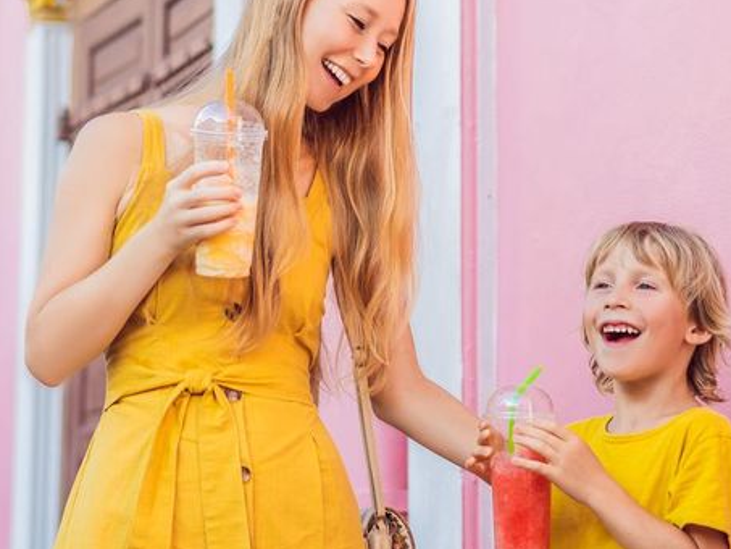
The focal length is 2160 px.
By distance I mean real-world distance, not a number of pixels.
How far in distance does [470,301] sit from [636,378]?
1.02 m

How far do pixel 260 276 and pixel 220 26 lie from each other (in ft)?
9.19

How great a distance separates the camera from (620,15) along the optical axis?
3.48m

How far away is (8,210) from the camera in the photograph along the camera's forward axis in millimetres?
6823

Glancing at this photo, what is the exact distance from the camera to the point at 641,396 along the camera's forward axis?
284 cm

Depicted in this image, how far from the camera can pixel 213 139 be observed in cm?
216

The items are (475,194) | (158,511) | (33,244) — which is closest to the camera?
(158,511)

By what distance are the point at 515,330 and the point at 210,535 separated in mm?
1589

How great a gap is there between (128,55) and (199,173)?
13.3 feet

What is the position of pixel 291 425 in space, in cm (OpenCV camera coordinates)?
(-8, 16, 227)

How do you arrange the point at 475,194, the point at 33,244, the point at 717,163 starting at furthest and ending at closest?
1. the point at 33,244
2. the point at 475,194
3. the point at 717,163

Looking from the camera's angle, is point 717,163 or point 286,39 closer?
point 286,39

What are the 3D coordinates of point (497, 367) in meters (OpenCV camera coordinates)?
(0.23, 0.16, 3.75)

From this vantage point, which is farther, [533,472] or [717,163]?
[717,163]

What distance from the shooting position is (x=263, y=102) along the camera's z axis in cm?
227

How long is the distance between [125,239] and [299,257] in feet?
0.64

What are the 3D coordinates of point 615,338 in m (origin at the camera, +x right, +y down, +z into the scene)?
(0.33, 0.08, 2.83)

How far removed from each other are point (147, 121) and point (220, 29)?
108 inches

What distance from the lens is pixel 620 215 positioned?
3401mm

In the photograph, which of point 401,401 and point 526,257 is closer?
point 401,401

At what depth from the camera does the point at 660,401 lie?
2816 mm

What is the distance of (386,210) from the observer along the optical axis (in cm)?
240

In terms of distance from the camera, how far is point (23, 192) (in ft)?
21.5
